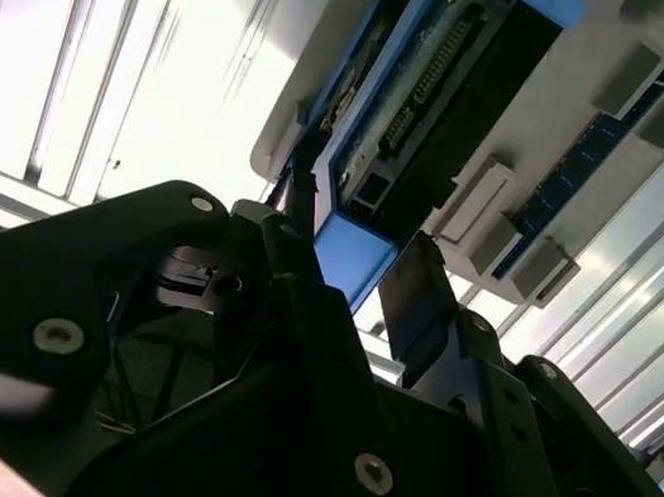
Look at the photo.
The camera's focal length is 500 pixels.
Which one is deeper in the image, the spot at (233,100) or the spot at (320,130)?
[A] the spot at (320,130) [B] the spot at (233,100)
B
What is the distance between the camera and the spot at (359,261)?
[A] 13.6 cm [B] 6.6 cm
A
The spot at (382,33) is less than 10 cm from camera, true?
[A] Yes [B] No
B
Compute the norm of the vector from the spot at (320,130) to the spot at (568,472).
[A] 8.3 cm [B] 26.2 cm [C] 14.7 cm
C
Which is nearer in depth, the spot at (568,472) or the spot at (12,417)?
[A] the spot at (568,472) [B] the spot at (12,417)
B
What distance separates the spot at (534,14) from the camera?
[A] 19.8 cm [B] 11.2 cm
B
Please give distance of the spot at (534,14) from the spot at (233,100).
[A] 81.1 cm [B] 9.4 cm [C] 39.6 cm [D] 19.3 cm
D
